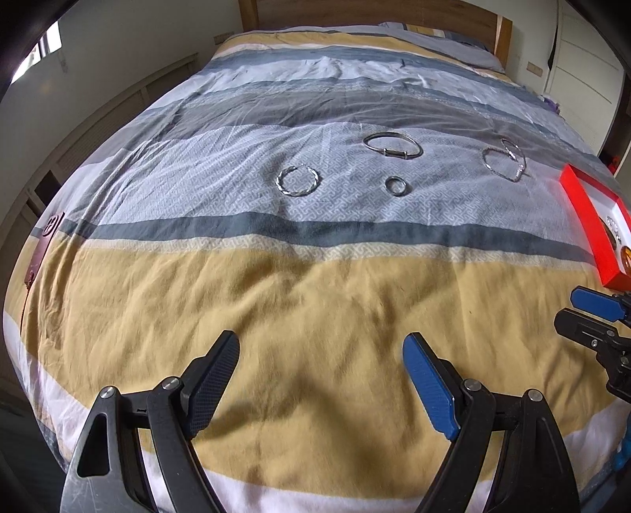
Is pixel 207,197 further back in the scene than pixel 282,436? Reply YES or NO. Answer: YES
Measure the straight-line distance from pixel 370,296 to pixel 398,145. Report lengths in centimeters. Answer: It comes to 19.7cm.
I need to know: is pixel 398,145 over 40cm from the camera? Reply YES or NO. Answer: NO
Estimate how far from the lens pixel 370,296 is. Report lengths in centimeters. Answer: Looks like 15.6cm.
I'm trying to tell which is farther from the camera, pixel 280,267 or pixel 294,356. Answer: The more distant is pixel 280,267.
